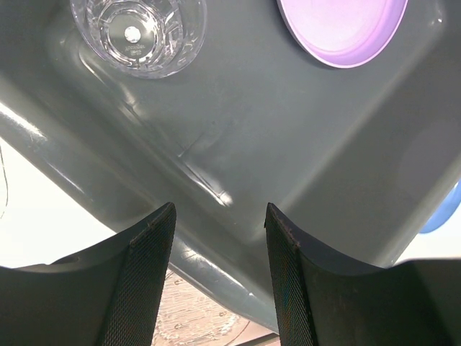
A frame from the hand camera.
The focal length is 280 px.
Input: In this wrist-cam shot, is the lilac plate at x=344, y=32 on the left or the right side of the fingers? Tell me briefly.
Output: Right.
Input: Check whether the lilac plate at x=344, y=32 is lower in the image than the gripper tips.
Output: No.
